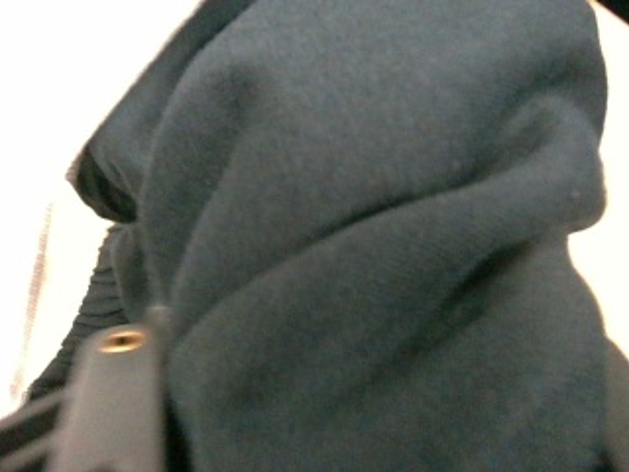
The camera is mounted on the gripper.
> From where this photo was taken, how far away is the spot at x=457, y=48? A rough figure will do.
7 cm
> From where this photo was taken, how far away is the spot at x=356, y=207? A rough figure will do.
6 cm
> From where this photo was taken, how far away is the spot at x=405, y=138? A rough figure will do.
6 cm
